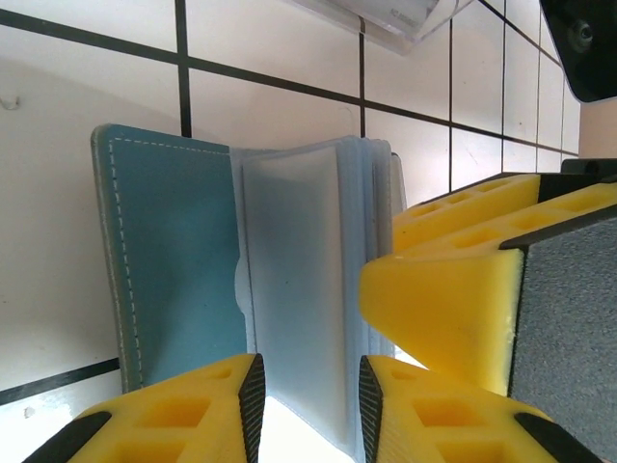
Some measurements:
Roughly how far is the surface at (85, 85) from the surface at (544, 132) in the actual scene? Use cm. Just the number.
45.6

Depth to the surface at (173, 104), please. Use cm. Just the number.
13.0

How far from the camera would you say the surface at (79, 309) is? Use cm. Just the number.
11.3

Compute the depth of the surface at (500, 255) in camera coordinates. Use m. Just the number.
0.072

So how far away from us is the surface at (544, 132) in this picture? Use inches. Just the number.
16.5

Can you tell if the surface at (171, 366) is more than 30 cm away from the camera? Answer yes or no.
no

